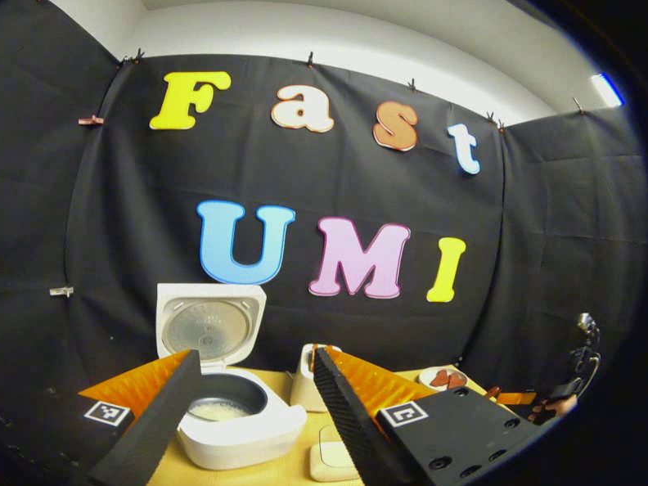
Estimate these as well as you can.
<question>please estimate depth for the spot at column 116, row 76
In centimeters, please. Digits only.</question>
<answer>64</answer>
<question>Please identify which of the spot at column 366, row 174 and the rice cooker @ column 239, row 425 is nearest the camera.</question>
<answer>rice cooker @ column 239, row 425</answer>
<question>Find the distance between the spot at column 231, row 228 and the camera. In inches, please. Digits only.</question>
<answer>32</answer>
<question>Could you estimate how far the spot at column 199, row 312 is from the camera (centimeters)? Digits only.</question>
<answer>47</answer>
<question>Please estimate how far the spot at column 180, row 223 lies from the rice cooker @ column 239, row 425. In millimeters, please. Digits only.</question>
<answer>716</answer>
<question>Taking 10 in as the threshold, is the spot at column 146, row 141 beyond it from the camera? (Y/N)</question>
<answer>Y.</answer>
